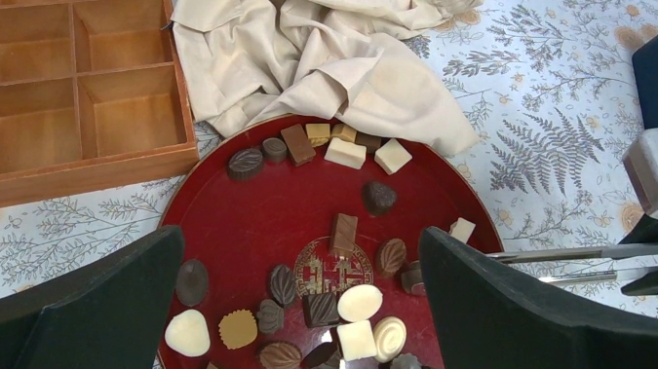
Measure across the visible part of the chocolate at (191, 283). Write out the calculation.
True size ≈ 3.5 cm
Edge pixels: (186, 306), (198, 260)
Size in the image = √((198 - 186)² + (306 - 260)²) = 48 px
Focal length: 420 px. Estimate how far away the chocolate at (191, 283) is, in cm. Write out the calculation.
Depth = focal length · true size / size in the image = 420 · 3.5 / 48 = 30.6 cm
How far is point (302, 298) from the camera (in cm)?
34.6
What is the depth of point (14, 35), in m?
0.40
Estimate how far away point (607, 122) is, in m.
0.48
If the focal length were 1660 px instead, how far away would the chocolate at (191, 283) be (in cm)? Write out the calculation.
Depth = focal length · true size / size in the image = 1660 · 3.5 / 48 = 121.0 cm
